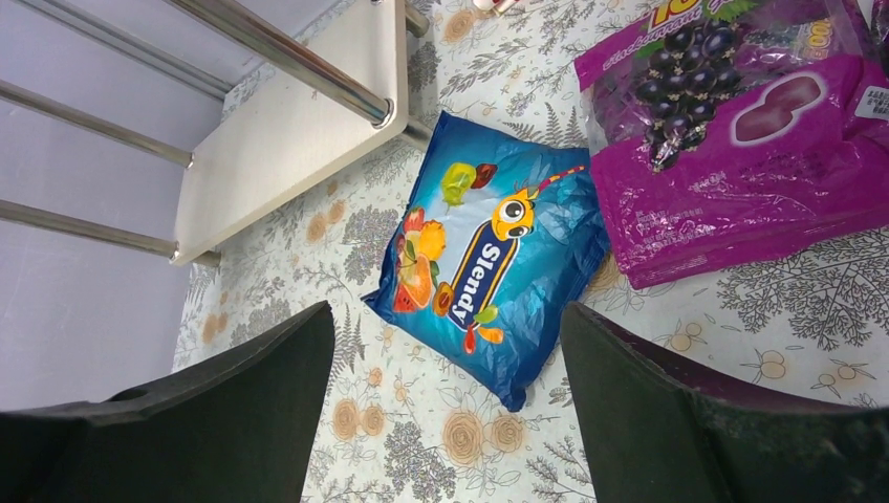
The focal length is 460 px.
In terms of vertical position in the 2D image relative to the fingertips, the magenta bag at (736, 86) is further up.
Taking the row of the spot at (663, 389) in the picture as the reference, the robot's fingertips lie above it.
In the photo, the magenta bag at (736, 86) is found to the right of the gripper.
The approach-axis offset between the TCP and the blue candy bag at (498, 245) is 136 millimetres.
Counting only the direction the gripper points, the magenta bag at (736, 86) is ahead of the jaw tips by 126 millimetres.
